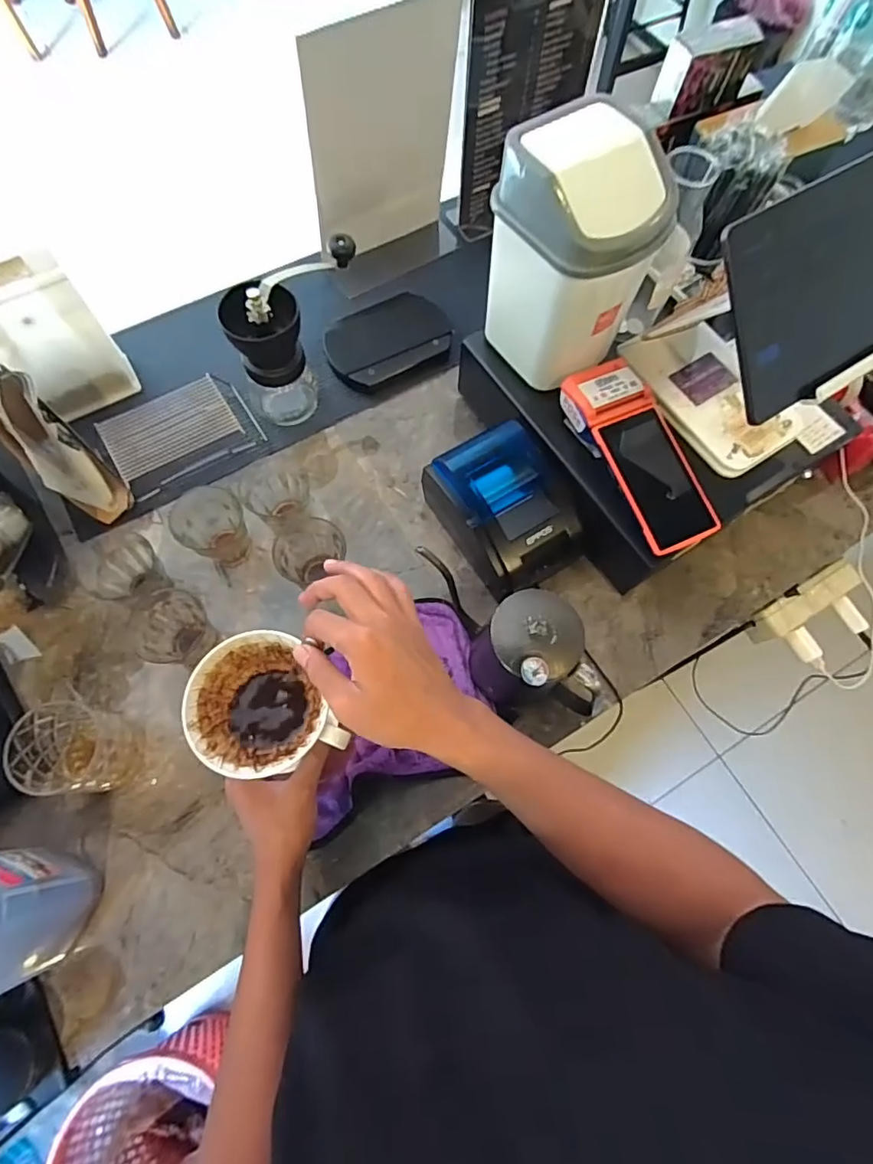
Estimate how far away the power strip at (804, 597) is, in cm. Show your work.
Opposite edges: (752, 635), (867, 625)
Actual size ≈ 15.1 cm
Size in pixels = √((867 - 752)² + (635 - 625)²) = 115 px
Focal length ≈ 550 px
Distance = focal length · actual size / size in pixels = 550 · 15.1 / 115 = 72.2 cm
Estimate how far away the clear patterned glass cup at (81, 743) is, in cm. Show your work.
Opposite edges: (1, 755), (143, 744)
Actual size ≈ 14.2 cm
Size in pixels = √((143 - 1)² + (755 - 744)²) = 142 px
Distance = focal length · actual size / size in pixels = 550 · 14.2 / 142 = 55.0 cm
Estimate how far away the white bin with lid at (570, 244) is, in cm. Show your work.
Opposite edges: (573, 101), (557, 389)
Actual size ≈ 29.2 cm
Size in pixels = √((573 - 557)² + (389 - 101)²) = 288 px
Distance = focal length · actual size / size in pixels = 550 · 29.2 / 288 = 55.8 cm
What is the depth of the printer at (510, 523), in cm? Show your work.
Opposite edges: (462, 442), (549, 576)
Actual size ≈ 18.8 cm
Size in pixels = √((549 - 462)² + (576 - 442)²) = 160 px
Distance = focal length · actual size / size in pixels = 550 · 18.8 / 160 = 64.6 cm
